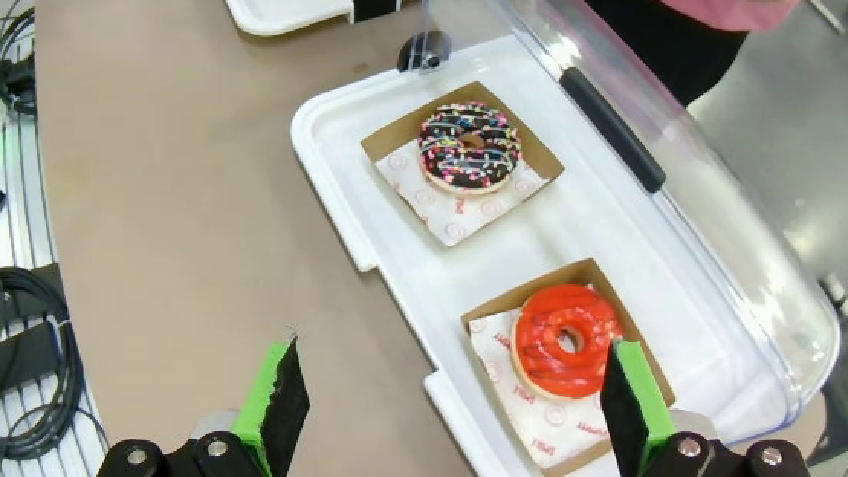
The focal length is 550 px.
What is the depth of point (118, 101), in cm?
51.8
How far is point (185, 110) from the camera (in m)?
0.52
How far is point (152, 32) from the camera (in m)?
0.57
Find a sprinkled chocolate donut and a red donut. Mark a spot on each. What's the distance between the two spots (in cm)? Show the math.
Sprinkled chocolate donut: at (466, 142), depth ~ 49.4 cm
Red donut: at (561, 312), depth ~ 42.0 cm
Offset across the image ~ 15.6 cm
Depth offset = 49.4 - 42.0 = 7.4 cm
Straight-line distance = sqrt(offset across the image**2 + depth offset**2) = sqrt(15.6**2 + 7.4**2) = 17.3 cm
